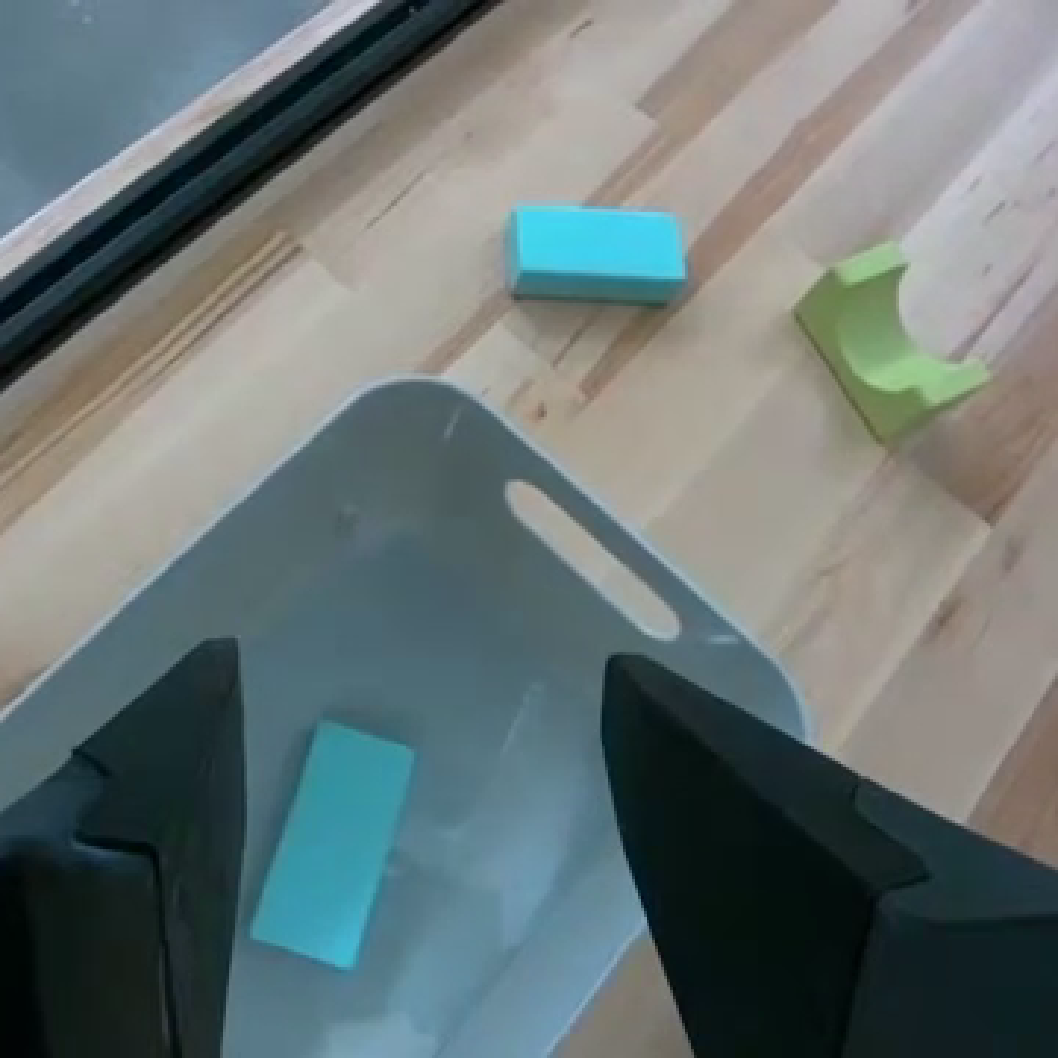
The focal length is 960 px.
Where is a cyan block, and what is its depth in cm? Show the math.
Position in the image: (595, 254)
Endpoints: (508, 249), (682, 259)
Span in pixels = sqrt((682 - 508)^2 + (259 - 249)^2) = 174 px
True span ≈ 6.3 cm
Distance from the camera = focal length * true span / span in pixels = 960 * 6.3 / 174 = 34.8 cm
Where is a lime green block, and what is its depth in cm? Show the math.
Position in the image: (900, 383)
Endpoints: (837, 264), (937, 414)
Span in pixels = sqrt((937 - 837)^2 + (414 - 264)^2) = 180 px
True span ≈ 6.2 cm
Distance from the camera = focal length * true span / span in pixels = 960 * 6.2 / 180 = 33.1 cm
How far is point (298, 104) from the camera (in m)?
0.348
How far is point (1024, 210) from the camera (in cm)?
38.7
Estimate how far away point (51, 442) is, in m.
0.304
